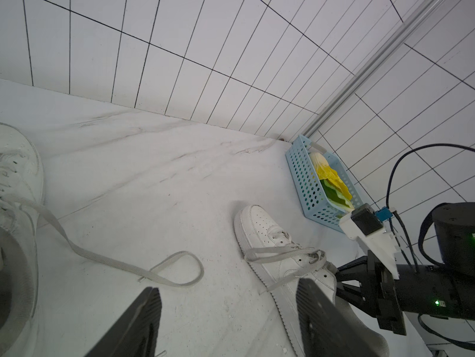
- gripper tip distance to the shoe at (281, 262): 268mm
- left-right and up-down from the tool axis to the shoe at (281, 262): right by 106mm, down by 174mm
